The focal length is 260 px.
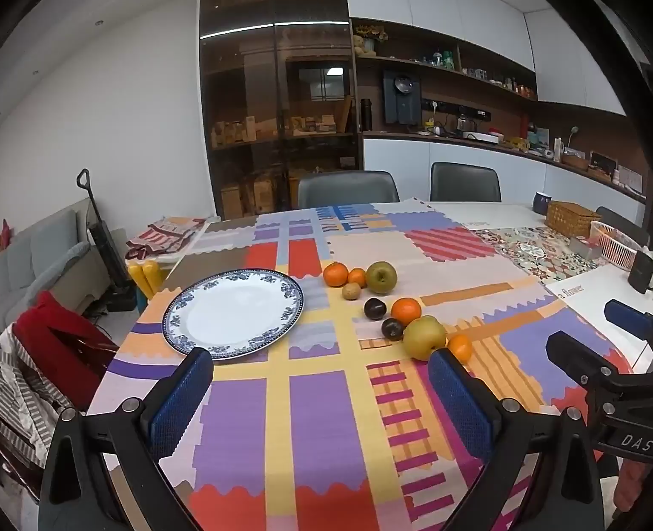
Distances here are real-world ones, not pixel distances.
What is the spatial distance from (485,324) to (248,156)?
56.95 inches

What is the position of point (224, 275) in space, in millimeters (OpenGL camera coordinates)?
(-184, -16, -450)

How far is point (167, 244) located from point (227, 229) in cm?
83.7

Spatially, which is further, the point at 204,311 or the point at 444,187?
the point at 444,187

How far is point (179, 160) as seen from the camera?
1.474m

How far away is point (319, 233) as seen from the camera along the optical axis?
644 mm

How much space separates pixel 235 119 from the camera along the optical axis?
1260 millimetres

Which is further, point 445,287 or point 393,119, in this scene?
point 393,119

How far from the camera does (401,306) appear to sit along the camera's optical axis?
318mm

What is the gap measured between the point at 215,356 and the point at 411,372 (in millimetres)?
225

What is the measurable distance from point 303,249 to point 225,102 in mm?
1205

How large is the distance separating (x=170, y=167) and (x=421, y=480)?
6.391 feet

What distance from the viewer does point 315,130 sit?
1378mm

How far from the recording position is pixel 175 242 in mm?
1303

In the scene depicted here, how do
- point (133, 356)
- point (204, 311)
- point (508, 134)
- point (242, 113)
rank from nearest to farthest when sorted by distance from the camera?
1. point (133, 356)
2. point (204, 311)
3. point (242, 113)
4. point (508, 134)

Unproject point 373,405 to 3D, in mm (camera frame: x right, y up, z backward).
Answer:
(47, -137, -229)

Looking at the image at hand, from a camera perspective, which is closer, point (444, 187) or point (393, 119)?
point (444, 187)

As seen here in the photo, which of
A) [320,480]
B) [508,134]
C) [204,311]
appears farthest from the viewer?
[508,134]

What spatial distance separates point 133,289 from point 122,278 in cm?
12.3

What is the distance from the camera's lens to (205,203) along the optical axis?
164.9 centimetres

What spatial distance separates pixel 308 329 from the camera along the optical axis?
336 millimetres

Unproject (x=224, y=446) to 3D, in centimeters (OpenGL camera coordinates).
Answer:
(-9.4, -16.8, -18.7)

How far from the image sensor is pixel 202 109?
1.107 meters
